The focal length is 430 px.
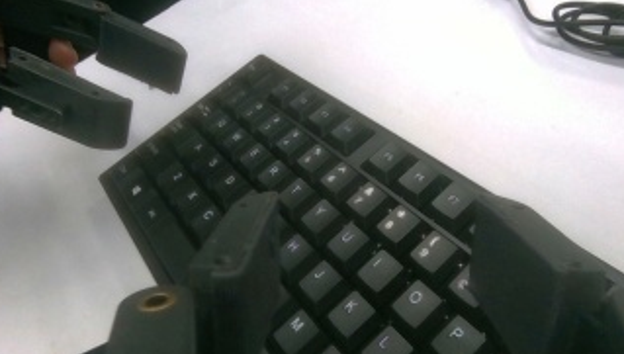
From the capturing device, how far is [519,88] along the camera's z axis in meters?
0.223

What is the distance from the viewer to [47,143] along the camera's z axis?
32.8 centimetres

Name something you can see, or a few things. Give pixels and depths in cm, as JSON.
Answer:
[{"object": "keys", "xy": [315, 157], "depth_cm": 20.5}]

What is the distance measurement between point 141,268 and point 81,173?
108 millimetres

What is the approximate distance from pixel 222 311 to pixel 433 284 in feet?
0.333

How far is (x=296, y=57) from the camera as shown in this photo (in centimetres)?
30.4

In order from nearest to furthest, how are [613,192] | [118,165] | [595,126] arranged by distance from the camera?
1. [613,192]
2. [595,126]
3. [118,165]

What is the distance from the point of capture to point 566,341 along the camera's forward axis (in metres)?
0.068

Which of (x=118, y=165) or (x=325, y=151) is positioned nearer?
(x=325, y=151)

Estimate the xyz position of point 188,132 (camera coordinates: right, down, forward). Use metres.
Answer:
(-0.071, -0.026, 0.252)

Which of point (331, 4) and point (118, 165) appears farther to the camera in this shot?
point (331, 4)

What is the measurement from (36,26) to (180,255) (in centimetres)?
12.5

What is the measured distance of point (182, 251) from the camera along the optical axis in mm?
199

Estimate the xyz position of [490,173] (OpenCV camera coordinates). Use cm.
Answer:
(8.4, -0.2, 19.6)

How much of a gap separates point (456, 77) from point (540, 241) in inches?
7.35

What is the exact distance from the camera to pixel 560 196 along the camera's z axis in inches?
6.97

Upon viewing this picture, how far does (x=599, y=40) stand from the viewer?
0.706ft

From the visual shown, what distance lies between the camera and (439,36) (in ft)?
0.894
